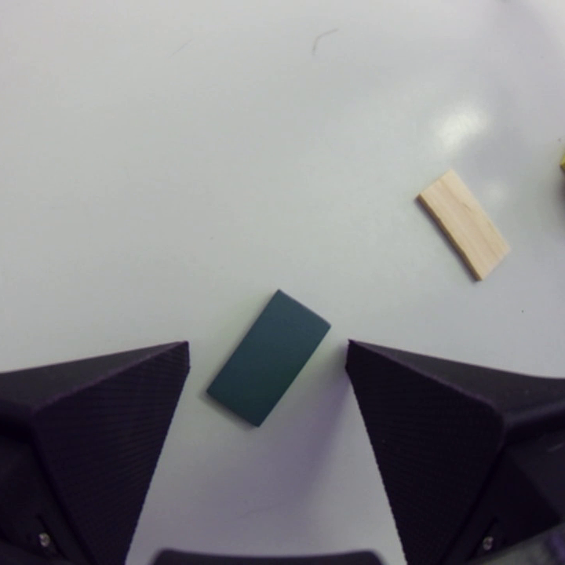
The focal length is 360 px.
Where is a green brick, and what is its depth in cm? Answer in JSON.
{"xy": [270, 373], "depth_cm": 11.2}
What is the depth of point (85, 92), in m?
0.140
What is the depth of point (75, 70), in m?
0.143
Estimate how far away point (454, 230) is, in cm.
11.6
